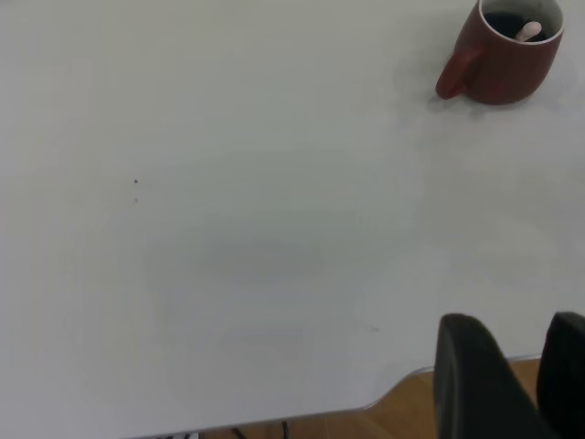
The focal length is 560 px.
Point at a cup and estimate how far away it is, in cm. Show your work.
Position in the image: (507, 57)
Edges: (460, 31), (547, 72)
Size in the image = √((547 − 460)² + (72 − 31)²) = 96 px
True size ≈ 8.8 cm
Depth = focal length × true size ÷ size in the image = 560 × 8.8 ÷ 96 = 51.3 cm
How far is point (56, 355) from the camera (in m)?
0.460
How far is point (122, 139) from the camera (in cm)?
55.3
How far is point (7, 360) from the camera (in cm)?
45.8
